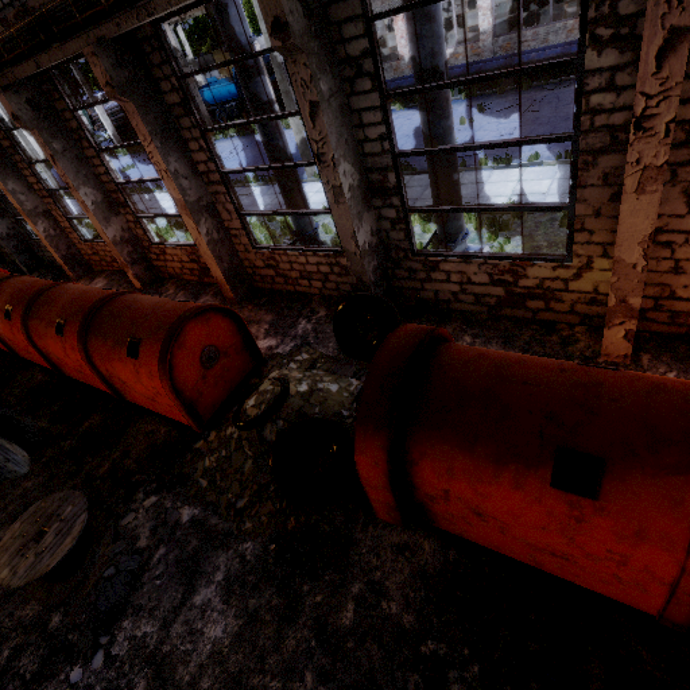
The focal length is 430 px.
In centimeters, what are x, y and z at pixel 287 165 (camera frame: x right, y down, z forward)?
(-121, -375, 876)

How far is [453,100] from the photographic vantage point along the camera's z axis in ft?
73.0

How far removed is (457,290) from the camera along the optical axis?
892 centimetres

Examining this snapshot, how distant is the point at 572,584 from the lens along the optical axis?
5.21m

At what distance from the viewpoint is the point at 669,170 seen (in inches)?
230

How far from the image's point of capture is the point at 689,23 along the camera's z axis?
14.0 ft

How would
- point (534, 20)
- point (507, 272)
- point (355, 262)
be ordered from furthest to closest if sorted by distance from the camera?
point (534, 20) → point (355, 262) → point (507, 272)

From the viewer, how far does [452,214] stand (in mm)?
8934

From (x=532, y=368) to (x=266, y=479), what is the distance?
4599 millimetres

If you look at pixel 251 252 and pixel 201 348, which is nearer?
pixel 201 348

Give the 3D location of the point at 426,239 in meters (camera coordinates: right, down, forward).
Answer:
(2.36, -3.15, 12.72)

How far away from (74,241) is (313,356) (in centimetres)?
1259

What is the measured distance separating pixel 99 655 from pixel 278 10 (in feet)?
30.4

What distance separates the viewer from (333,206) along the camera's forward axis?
7.89 metres

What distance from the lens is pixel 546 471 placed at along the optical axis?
4.45m

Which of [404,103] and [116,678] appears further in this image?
[404,103]

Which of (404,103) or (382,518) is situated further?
(404,103)

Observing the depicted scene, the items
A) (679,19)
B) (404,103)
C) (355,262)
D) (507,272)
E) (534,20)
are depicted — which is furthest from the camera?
(534,20)

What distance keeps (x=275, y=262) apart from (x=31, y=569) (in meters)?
7.82

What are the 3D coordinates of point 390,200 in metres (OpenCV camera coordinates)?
(0.83, -2.78, 8.16)

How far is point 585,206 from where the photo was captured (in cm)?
665

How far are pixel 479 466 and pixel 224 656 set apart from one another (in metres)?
4.10

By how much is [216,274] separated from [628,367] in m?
9.31
